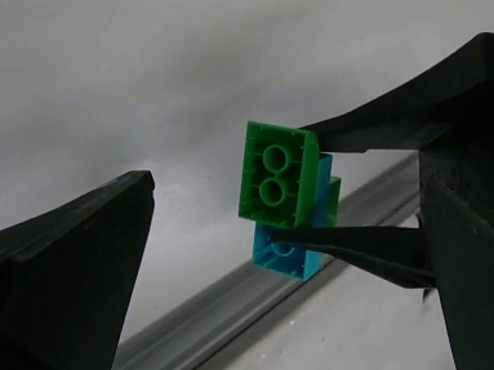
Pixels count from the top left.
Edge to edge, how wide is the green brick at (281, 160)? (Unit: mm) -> 36
